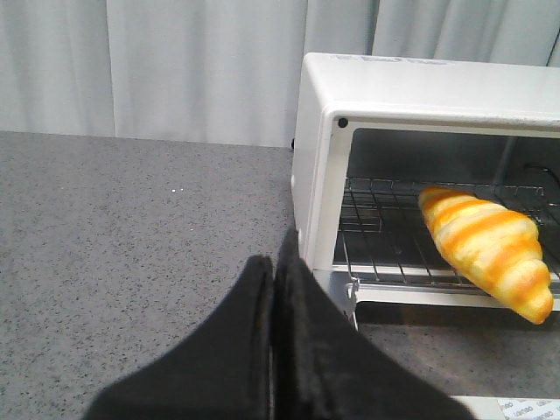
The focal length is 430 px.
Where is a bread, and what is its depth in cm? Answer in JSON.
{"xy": [488, 241], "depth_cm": 34.0}
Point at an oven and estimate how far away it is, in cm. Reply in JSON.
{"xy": [389, 127], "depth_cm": 33.6}
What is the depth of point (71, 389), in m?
0.328
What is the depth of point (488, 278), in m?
0.335
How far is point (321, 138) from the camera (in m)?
0.342
